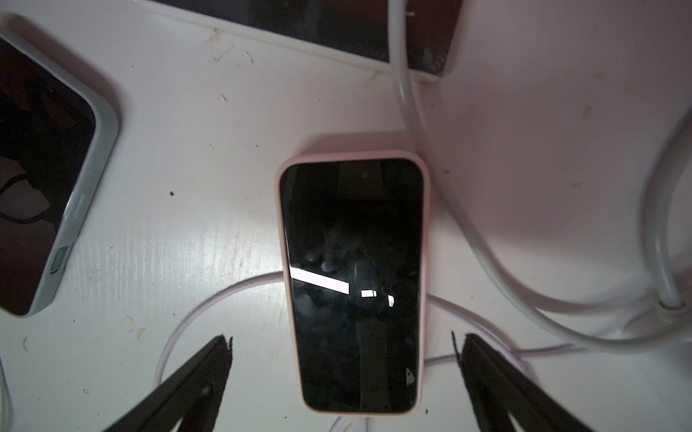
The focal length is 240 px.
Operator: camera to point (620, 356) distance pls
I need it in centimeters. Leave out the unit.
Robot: 14.8
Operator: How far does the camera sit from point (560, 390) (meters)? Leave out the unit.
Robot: 0.156
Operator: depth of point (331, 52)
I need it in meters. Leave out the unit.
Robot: 0.111
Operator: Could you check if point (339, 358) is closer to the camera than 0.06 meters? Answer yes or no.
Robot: No
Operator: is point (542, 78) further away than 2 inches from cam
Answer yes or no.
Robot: Yes
